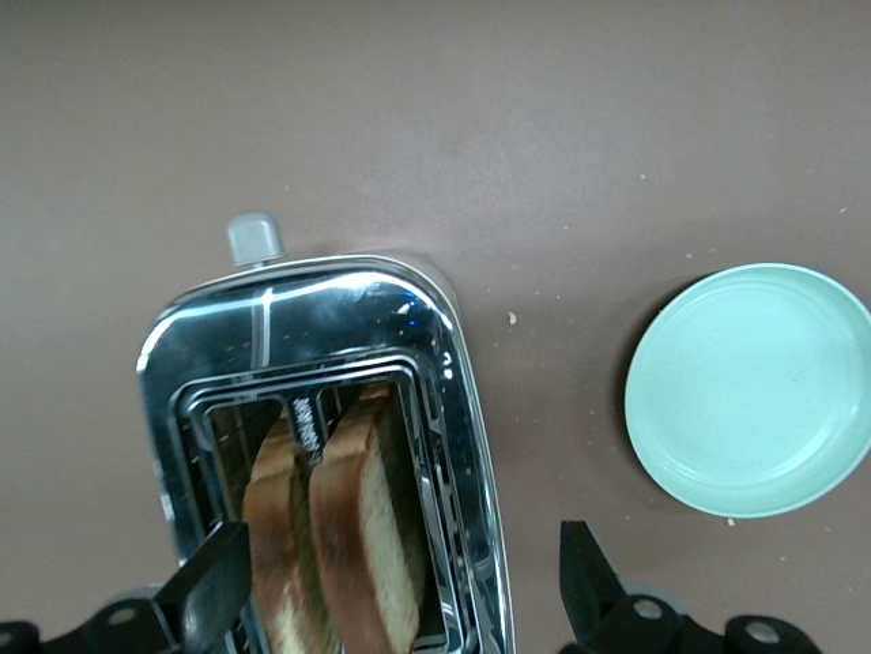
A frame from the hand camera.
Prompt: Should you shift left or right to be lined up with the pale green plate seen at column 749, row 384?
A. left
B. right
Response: B

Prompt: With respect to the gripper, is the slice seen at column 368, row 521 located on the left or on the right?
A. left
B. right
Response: A

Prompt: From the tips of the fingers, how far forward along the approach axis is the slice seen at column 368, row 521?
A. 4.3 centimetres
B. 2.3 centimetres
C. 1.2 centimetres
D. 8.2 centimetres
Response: A

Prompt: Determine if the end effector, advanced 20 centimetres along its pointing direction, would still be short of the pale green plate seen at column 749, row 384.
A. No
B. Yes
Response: B

